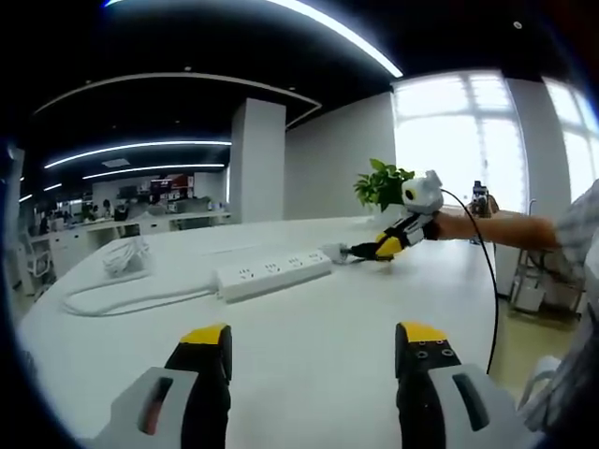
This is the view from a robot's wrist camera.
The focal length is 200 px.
**Camera distance of the spot at (x=209, y=314) in centimetres? Just the number.**
20.9

**Camera distance of the spot at (x=449, y=349) in centimetres? Just the number.**
6.3

**Camera distance of the spot at (x=258, y=401) in centimetres? Just the number.**
9.9

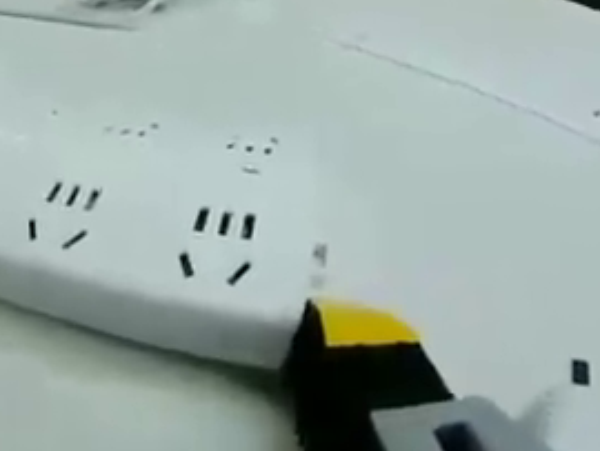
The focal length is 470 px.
**Camera distance of the spot at (x=478, y=229) in centimetres? Just the number.**
18.3

**Camera distance of the spot at (x=218, y=83) in centimetres? Just the number.**
26.4

**Camera distance of the spot at (x=14, y=407) in centimetres? Just the number.**
9.9

